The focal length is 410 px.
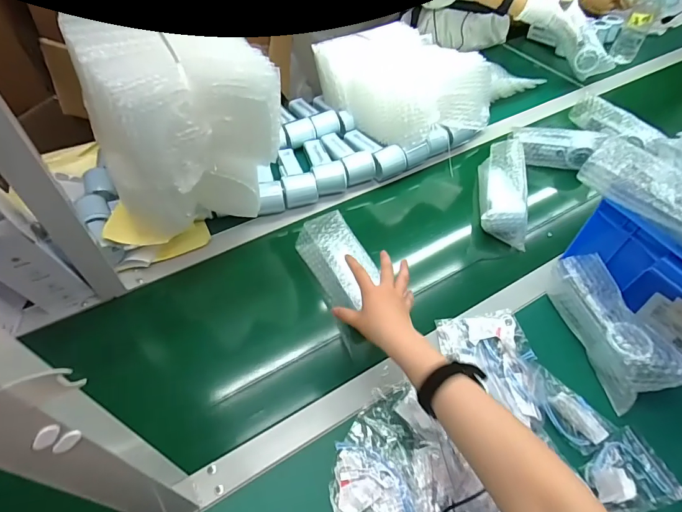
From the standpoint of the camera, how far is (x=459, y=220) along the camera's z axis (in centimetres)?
111.2

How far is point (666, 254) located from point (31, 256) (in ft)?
2.65

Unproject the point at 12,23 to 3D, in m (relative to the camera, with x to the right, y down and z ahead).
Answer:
(-1.131, -0.798, 1.410)

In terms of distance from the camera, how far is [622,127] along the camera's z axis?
2.868ft

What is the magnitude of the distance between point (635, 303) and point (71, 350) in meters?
0.89

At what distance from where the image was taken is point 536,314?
0.68 meters

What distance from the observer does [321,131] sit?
0.87 metres

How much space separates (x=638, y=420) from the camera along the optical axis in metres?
0.63

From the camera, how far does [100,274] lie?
23.50 inches

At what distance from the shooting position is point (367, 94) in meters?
0.79

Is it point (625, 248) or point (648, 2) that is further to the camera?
point (648, 2)

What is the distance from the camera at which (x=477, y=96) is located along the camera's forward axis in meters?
0.79

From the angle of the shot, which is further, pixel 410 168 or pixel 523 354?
pixel 410 168

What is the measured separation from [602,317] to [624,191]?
0.17 m

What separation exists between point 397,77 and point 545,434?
65.7 centimetres

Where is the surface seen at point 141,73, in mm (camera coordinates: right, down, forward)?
(-234, -214, 482)

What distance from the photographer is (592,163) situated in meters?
0.56

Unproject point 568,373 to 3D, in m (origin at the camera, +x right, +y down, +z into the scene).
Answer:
(0.351, 0.180, 0.631)

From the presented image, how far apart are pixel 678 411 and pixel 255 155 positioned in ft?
2.34

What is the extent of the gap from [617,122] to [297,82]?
1.11 metres

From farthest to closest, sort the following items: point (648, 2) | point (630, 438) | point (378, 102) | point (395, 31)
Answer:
1. point (648, 2)
2. point (395, 31)
3. point (378, 102)
4. point (630, 438)

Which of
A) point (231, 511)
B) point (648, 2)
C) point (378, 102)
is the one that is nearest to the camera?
point (231, 511)
